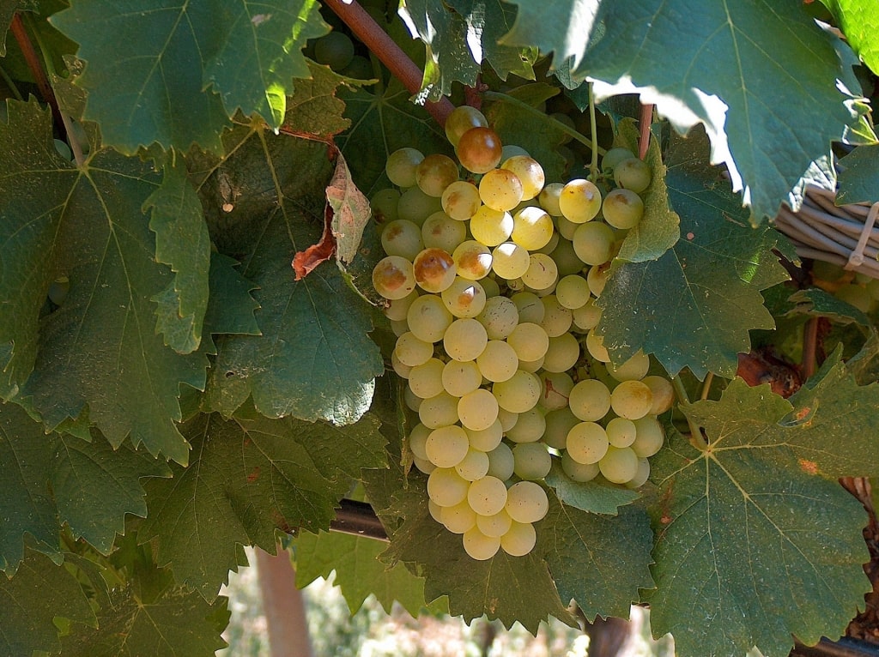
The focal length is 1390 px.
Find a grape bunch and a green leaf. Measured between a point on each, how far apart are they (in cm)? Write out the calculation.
Grape bunch: at (509, 331), depth ≈ 59.3 cm
Green leaf: at (290, 311), depth ≈ 56.7 cm
Difference across the image ≈ 9.1 cm
Depth difference = 59.3 - 56.7 = 2.6 cm
Total distance = sqrt(difference across the image^2 + depth difference^2) = sqrt(9.1^2 + 2.6^2) = 9.5 cm
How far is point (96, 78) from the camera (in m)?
0.50
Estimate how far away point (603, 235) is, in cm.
58.0
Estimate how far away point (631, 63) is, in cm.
51.1
